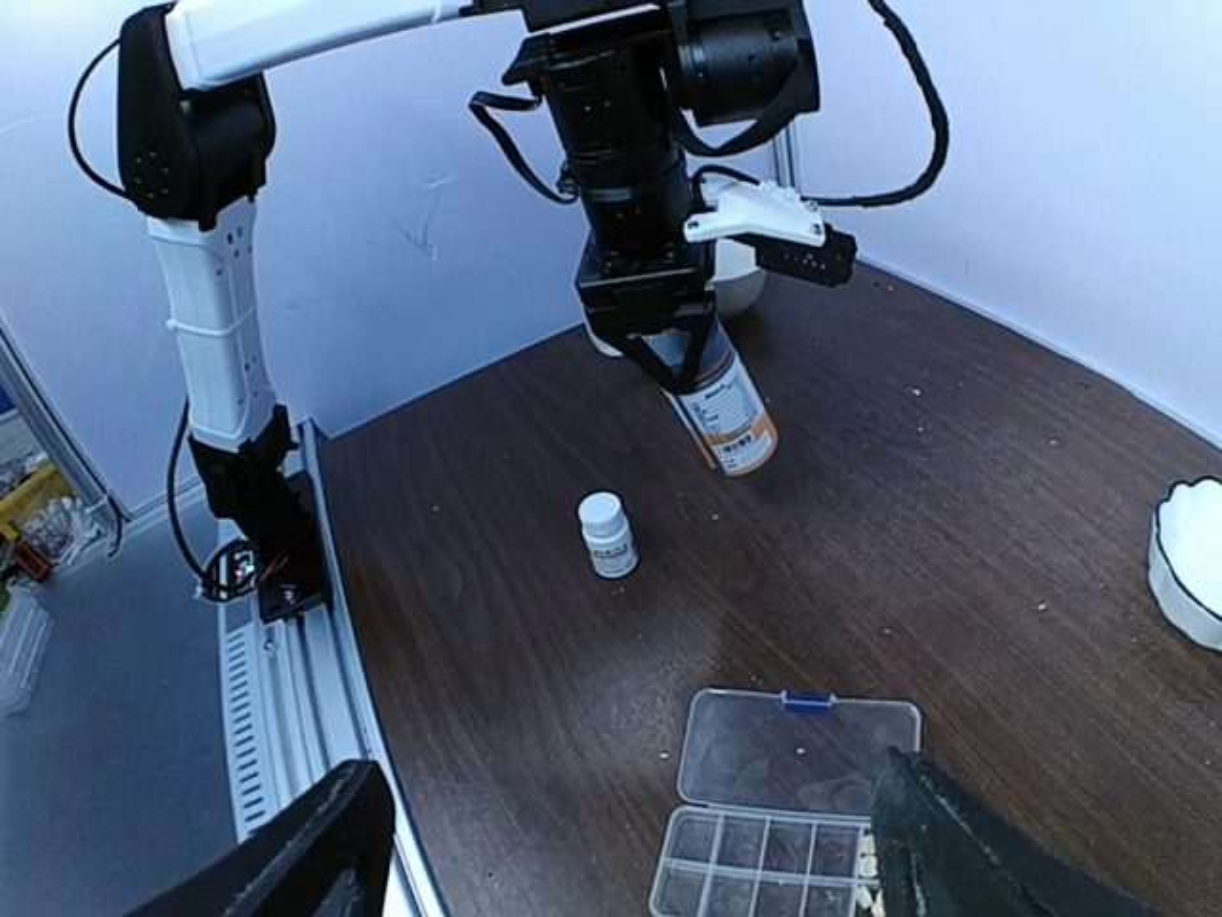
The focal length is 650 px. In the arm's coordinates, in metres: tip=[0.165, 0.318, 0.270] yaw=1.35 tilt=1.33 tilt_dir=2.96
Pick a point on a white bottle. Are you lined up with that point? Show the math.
White bottle: pixel (604, 524)
Going straight down, the gripper lands: below the picture
Offset right in the picture ≈ -0.048 m
Offset up in the picture ≈ 0.275 m
Picture right, in the arm's axes = (cos(yaw), sin(yaw)) = (cos(1.35), sin(1.35)) = (0.219, 0.976)
Picture up, in the arm's axes = (-sin(yaw), cos(yaw)) = (-0.976, 0.219)
Move = offset right · picture right + offset up · picture up = -0.048 · (0.219, 0.976) + 0.275 · (-0.976, 0.219) = (-0.279, 0.013) m
New position = tip + move = (0.165, 0.318) + (-0.279, 0.013) = (-0.114, 0.331) m
Distance to move = √((-0.279)² + 0.013²) = 0.279 m
Lined up (within 0.02 m)? 0.279 ≥ 0.02, so no
